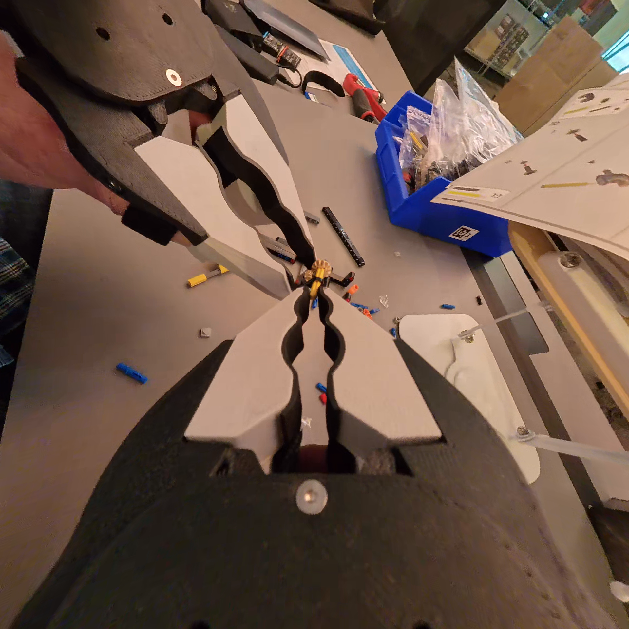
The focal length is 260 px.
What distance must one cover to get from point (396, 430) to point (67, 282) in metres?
0.277

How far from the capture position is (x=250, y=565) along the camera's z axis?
0.041m

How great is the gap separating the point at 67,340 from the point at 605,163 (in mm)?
434

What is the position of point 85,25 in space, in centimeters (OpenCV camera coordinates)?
(-7.8, -9.8, 9.0)

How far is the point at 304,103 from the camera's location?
0.484m

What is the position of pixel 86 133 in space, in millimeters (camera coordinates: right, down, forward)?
(-80, -64, 93)

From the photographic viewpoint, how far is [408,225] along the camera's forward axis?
43.6 centimetres

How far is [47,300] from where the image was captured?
0.680 feet

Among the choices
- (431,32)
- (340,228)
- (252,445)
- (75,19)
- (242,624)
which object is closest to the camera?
(242,624)

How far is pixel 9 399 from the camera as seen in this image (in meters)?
0.181

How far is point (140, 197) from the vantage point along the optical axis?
0.103 meters

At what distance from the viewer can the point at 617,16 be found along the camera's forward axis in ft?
11.108

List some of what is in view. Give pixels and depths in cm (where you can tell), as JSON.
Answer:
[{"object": "yellow axle", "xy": [315, 284]}, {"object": "blue bin", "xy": [426, 216], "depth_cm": 41.6}, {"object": "instruction booklet", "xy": [544, 177], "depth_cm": 22.4}]

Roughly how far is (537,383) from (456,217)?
0.292m

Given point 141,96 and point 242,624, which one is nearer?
point 242,624

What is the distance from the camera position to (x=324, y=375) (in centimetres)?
27.7

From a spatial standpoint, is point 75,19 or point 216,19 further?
point 216,19

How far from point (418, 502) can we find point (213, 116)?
0.177 meters
